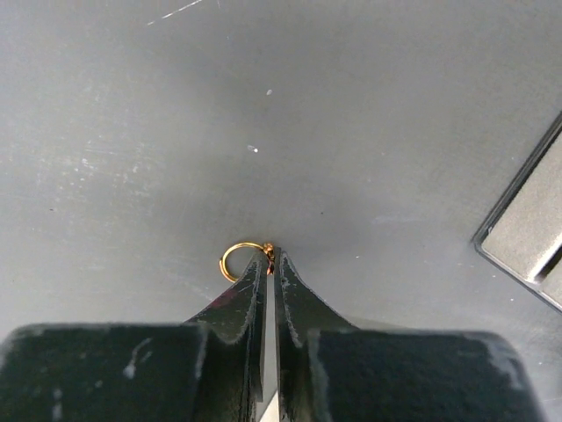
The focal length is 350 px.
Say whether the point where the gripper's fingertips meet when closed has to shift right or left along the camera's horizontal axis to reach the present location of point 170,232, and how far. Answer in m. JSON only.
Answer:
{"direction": "left", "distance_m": 0.040}

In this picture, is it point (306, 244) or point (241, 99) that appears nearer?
point (241, 99)

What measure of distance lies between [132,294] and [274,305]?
0.276ft

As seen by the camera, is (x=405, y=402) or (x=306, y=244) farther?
(x=306, y=244)

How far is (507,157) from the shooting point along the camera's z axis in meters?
0.157

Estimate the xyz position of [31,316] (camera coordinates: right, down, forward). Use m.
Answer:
(-0.103, 0.042, 0.140)

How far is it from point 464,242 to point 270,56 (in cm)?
13.1

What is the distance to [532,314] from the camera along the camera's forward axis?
21.2 cm

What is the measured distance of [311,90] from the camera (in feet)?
0.410

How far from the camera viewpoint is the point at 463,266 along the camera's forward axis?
181 millimetres

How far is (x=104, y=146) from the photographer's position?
0.388 ft

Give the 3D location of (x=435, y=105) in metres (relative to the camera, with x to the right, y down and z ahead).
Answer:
(0.063, -0.044, 0.138)

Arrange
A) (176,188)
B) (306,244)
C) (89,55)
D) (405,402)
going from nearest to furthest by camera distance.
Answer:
(405,402), (89,55), (176,188), (306,244)

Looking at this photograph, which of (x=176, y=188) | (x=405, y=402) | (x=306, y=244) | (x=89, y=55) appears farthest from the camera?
(x=306, y=244)

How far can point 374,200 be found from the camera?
0.497 feet

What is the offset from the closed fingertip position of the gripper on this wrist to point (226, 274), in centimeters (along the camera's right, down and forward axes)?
(-2.0, 0.6, 0.1)

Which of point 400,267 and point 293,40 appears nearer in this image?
point 293,40

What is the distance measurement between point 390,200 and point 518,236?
0.200ft

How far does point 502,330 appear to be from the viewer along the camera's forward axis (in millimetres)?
213

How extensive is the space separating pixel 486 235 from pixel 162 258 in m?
0.154

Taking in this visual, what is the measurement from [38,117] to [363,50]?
11.2 centimetres

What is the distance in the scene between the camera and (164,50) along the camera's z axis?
110 millimetres

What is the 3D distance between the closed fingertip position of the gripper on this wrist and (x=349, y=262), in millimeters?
39

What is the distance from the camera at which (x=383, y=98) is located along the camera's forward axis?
0.132 m

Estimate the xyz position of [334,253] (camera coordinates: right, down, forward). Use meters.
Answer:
(0.025, 0.018, 0.159)

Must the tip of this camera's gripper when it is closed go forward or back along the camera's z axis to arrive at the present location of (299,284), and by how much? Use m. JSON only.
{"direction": "back", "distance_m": 0.044}
